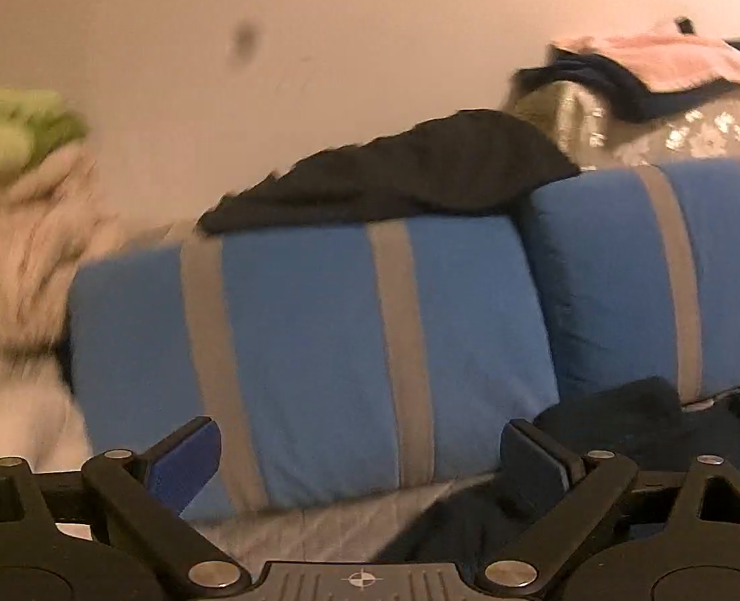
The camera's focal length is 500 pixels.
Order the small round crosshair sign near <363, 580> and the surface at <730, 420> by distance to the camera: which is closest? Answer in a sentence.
Comparing the small round crosshair sign near <363, 580> and the surface at <730, 420>, the smaller distance from the camera belongs to the small round crosshair sign near <363, 580>.
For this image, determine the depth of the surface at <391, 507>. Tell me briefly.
The surface at <391, 507> sits 51.6 centimetres from the camera.
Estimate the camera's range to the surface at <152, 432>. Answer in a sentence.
The estimated depth of the surface at <152, 432> from the camera is 46.9 centimetres.
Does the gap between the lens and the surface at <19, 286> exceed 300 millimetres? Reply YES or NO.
YES
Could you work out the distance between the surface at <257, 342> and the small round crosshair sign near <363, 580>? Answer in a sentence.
The surface at <257, 342> and the small round crosshair sign near <363, 580> sit about 44.7 centimetres from each other.
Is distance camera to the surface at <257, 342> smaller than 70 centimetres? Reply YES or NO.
YES
